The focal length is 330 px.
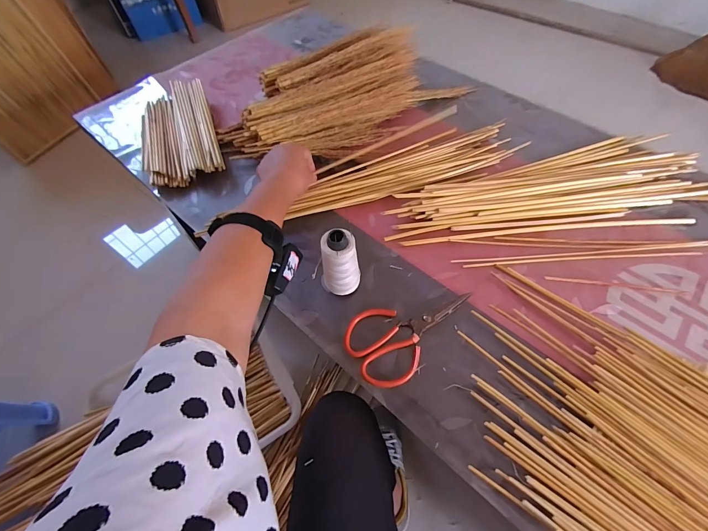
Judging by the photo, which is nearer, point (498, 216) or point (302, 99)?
point (498, 216)

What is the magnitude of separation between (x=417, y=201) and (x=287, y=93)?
32.1 centimetres

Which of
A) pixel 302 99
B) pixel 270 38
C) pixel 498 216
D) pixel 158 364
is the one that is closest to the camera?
pixel 158 364

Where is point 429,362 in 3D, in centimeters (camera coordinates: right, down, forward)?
(9.9, 12.7, 43.4)

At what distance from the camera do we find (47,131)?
1289mm

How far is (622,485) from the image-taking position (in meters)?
0.35

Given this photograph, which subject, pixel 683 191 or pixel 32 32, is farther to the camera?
pixel 32 32

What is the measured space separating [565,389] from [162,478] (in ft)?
1.39

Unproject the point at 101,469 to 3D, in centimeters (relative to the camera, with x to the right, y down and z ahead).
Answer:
(-12.7, 10.3, 17.0)

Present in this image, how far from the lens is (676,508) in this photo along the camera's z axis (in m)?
0.34

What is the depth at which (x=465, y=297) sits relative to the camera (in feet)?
1.55

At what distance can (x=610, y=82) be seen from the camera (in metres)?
1.71

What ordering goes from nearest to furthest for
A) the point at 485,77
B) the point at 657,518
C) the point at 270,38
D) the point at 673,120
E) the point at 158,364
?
the point at 158,364 → the point at 657,518 → the point at 270,38 → the point at 673,120 → the point at 485,77

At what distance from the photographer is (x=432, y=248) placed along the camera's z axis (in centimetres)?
52.4

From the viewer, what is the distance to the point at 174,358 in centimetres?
23.8

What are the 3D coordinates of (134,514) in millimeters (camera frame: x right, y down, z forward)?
(-101, 115, 156)

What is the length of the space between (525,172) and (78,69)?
5.671ft

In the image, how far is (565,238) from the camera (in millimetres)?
527

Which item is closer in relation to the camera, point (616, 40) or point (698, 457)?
point (698, 457)

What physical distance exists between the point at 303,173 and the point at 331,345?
0.817 ft

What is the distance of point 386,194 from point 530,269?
0.26 m

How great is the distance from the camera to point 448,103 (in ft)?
2.38

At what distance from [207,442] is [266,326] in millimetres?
620
